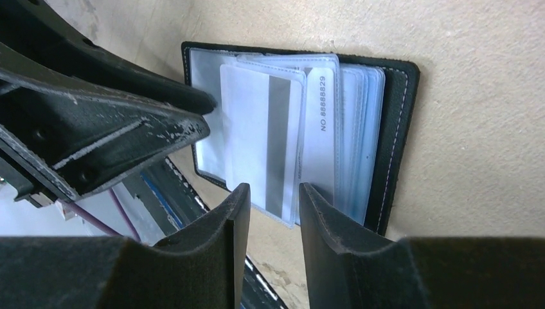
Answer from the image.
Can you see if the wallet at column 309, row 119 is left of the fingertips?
No.
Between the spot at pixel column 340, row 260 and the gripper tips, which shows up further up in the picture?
The gripper tips.
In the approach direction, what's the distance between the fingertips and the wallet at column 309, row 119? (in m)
Roughly 0.018m.
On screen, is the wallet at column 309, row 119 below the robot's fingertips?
No.
